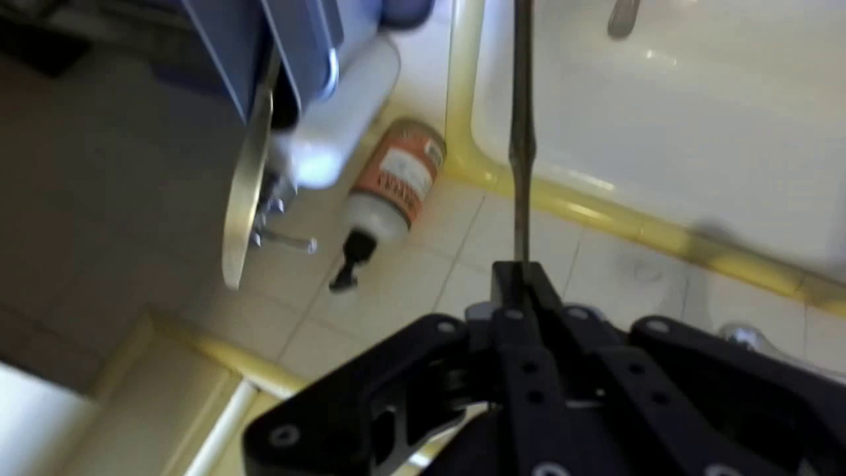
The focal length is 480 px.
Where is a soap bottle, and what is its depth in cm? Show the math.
Position in the image: (388, 192)
Opposite edges: (332, 291), (429, 126)
Size in pixels = sqrt((429 - 332)^2 + (291 - 126)^2) = 191 px
Real size ≈ 18.4 cm
Distance from the camera = focal length * real size / size in pixels = 480 * 18.4 / 191 = 46.2 cm
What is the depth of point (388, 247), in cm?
48.3
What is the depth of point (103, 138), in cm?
53.1
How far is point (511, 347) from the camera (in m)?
0.105
